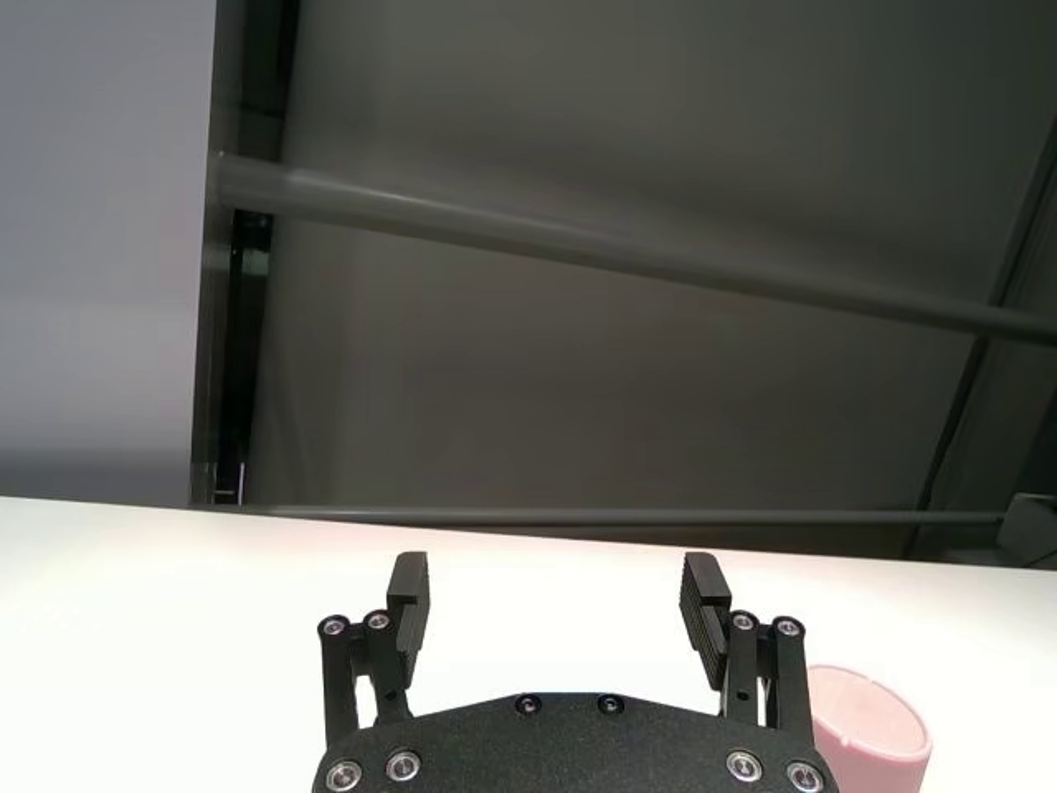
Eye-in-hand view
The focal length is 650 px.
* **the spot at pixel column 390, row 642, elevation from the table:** 14.6cm.
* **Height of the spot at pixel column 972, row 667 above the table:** 0.0cm.
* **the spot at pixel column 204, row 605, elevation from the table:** 0.0cm.
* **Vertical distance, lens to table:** 23.7cm.
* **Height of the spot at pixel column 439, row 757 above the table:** 15.4cm.
